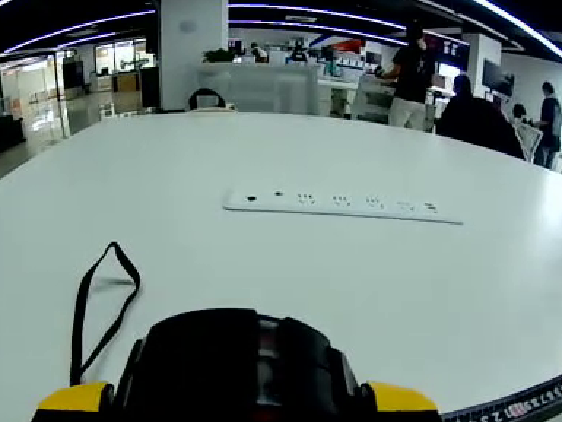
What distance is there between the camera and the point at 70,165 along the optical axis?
436 millimetres

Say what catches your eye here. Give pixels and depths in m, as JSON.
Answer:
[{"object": "tape measure case", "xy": [232, 359], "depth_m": 0.075}]

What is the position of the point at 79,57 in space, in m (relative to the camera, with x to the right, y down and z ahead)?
(-3.799, -3.173, 4.541)

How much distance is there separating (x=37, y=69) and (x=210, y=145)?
615.9 cm

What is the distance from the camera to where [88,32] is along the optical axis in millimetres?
4399

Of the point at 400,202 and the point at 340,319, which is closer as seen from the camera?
the point at 340,319

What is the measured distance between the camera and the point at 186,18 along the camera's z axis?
4272mm

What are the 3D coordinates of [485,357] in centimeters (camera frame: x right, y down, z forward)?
(15.0, 9.7, 16.5)

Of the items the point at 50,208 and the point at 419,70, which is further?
the point at 419,70

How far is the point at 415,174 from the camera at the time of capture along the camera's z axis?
0.490m

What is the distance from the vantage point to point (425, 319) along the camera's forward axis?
199 mm

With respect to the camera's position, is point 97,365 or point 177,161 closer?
point 97,365

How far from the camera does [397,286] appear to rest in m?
0.229

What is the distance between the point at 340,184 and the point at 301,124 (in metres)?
0.389

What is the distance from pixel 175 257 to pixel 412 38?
306.3 centimetres

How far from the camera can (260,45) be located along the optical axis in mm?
5465

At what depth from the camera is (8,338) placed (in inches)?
5.33

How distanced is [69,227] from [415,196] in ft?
1.416
